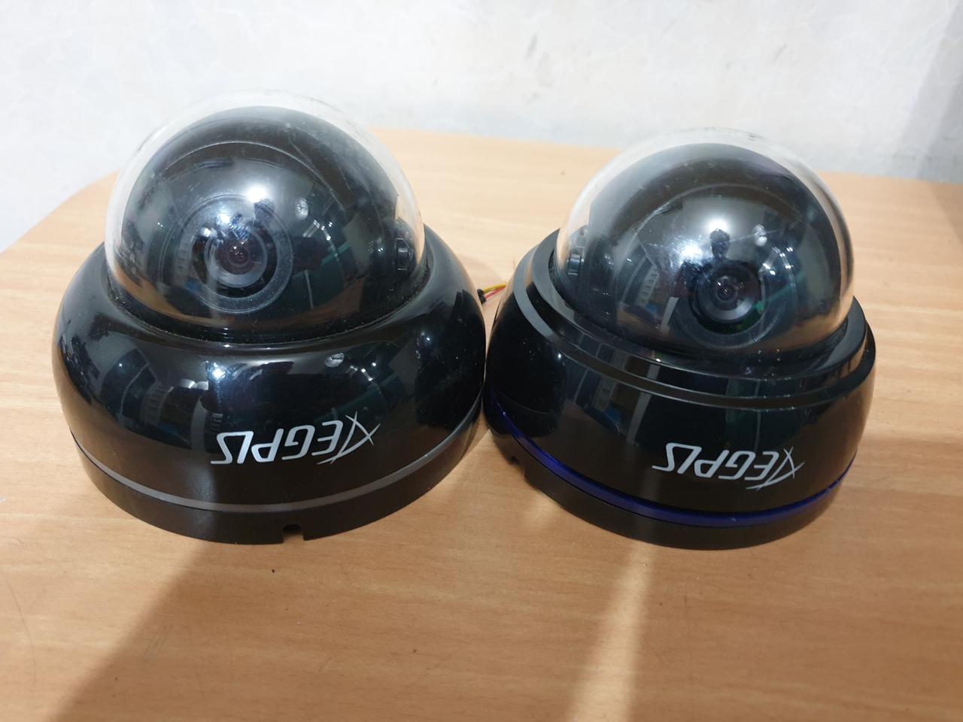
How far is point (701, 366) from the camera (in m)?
0.158
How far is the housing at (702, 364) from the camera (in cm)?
20.0
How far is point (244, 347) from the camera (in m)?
0.150
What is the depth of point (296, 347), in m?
0.150
